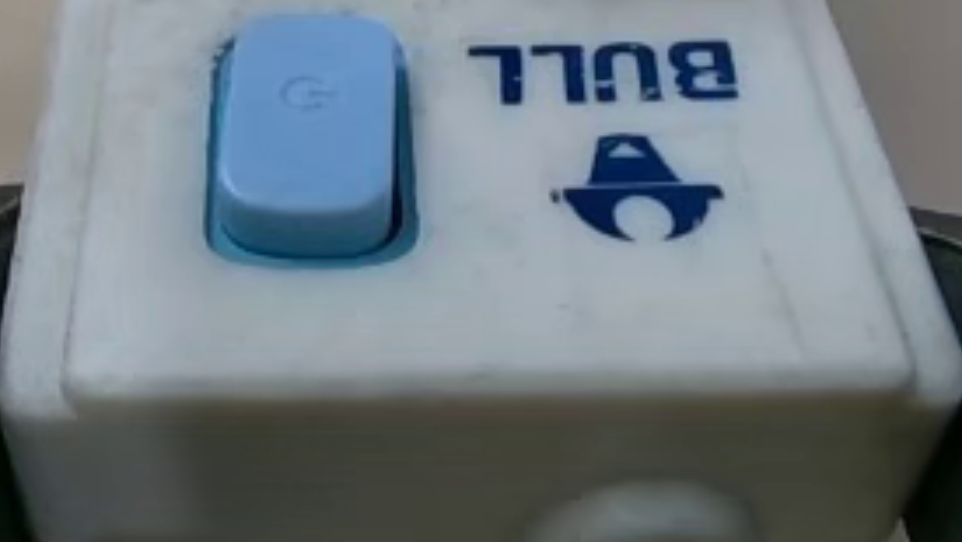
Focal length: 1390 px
Determine whether the power strip is down or up from the small blue switch in the image.
down
Should the small blue switch be moved right or left so that it lands in the horizontal middle of the photo?
right
